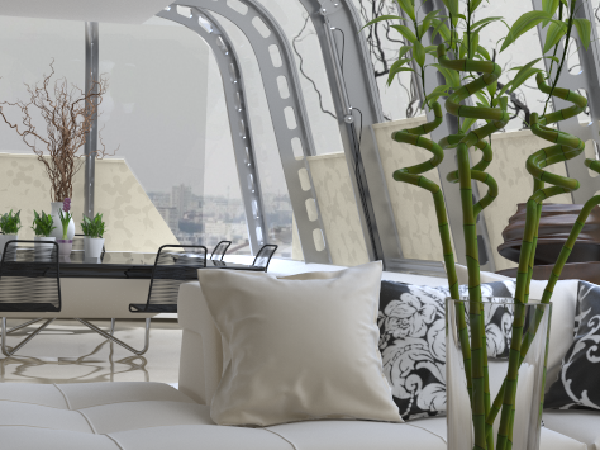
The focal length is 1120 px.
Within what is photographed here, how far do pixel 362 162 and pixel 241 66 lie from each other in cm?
322

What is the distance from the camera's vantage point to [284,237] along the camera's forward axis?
12.0 m

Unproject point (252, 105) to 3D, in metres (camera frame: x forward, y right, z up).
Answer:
(11.88, -0.50, 1.25)

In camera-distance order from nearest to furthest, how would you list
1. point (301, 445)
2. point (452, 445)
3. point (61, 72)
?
point (452, 445) < point (301, 445) < point (61, 72)

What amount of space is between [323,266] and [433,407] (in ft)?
22.2

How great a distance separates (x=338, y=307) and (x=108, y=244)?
917 centimetres

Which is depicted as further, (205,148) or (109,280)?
(205,148)

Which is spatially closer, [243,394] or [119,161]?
[243,394]

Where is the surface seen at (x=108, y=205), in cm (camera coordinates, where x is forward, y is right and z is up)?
(1225, -207, 20)

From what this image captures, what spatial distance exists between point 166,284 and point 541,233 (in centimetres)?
321

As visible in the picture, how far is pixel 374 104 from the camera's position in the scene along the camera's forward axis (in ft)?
29.8

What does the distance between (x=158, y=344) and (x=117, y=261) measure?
171cm

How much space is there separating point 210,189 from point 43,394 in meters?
8.70

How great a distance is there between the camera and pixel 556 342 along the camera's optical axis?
12.5 feet

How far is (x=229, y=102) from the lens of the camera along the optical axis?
11.9 meters

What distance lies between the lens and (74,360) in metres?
8.52

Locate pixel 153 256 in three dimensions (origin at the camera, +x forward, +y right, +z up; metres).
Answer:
(9.90, -1.28, -0.28)

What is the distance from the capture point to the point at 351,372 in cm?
338

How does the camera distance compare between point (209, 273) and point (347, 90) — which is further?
point (347, 90)

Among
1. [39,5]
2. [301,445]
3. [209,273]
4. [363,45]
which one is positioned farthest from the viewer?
[39,5]

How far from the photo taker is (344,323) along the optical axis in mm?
3443

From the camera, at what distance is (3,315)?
8.40 m

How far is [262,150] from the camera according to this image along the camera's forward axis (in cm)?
1194
